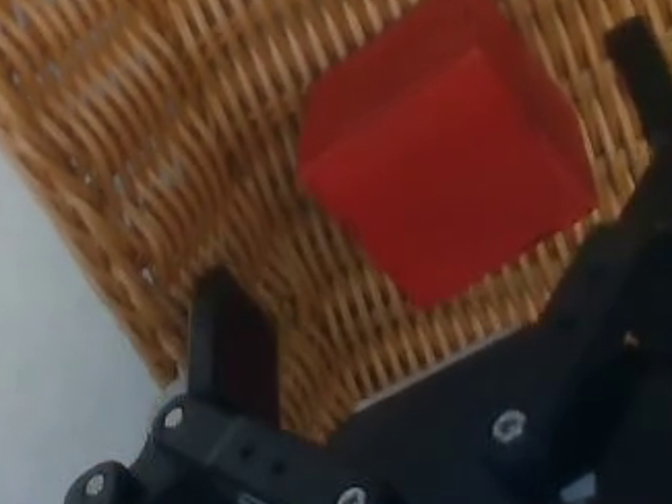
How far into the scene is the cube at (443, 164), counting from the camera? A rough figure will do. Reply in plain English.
The range from the camera to the cube at (443, 164) is 28 centimeters.
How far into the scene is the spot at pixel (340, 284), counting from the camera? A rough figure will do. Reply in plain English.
The range from the camera to the spot at pixel (340, 284) is 36 centimeters.
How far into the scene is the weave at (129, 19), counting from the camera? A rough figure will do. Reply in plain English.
The range from the camera to the weave at (129, 19) is 32 centimeters.
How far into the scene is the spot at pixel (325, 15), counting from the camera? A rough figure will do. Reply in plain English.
The range from the camera to the spot at pixel (325, 15) is 32 centimeters.
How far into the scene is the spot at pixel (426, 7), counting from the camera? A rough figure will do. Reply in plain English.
The range from the camera to the spot at pixel (426, 7) is 31 centimeters.
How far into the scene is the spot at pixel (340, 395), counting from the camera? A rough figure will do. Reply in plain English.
The range from the camera to the spot at pixel (340, 395) is 38 centimeters.
